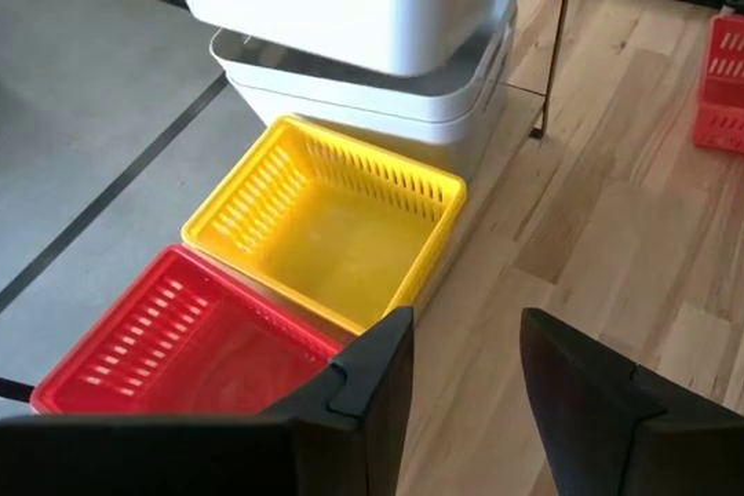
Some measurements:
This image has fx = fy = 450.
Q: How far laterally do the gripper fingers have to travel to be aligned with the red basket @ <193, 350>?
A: 20.1 cm to the left
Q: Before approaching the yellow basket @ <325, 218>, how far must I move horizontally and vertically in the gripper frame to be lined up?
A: 10.9 cm to the left, 5.2 cm down
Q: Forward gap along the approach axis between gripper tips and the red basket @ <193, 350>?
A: 20.5 cm
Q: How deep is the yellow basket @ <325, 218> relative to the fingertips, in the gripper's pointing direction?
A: 28.8 cm
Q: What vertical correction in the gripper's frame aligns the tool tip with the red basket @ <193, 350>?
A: 13.6 cm down
